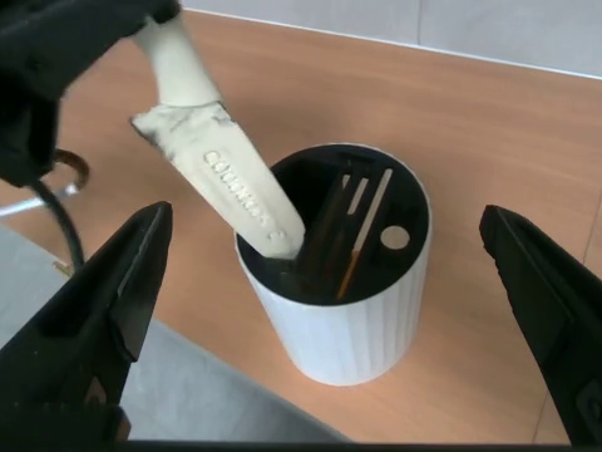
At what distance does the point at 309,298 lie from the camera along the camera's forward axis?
0.952 ft

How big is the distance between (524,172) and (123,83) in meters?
0.800

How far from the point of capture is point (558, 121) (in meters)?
0.595

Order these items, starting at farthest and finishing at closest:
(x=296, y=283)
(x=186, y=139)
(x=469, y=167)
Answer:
(x=469, y=167) > (x=296, y=283) > (x=186, y=139)

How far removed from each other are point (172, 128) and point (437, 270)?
1.228ft

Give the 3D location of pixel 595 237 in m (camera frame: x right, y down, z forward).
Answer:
(0.350, 0.014, 0.486)

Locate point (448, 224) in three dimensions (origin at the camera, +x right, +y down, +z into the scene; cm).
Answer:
(19.0, -0.3, 53.1)

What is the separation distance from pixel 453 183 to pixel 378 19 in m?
0.356

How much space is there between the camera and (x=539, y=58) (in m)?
0.618

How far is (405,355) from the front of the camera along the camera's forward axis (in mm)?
446

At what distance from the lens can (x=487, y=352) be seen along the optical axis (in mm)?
435

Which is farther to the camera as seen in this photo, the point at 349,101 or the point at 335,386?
the point at 349,101

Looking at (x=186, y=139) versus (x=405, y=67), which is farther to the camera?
(x=405, y=67)

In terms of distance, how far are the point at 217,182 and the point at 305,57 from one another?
0.645 m

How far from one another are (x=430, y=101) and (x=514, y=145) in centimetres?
15.5

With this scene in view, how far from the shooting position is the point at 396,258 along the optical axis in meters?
0.293

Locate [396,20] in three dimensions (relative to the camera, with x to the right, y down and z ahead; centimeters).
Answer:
(16.7, -35.8, 71.2)

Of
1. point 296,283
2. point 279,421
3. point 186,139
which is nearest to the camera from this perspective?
point 186,139

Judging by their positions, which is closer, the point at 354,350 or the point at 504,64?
the point at 354,350

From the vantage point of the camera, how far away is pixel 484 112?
2.079 feet

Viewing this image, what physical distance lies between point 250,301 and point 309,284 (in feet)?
0.778

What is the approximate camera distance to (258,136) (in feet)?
2.270

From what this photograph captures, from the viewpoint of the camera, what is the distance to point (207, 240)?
0.588 m
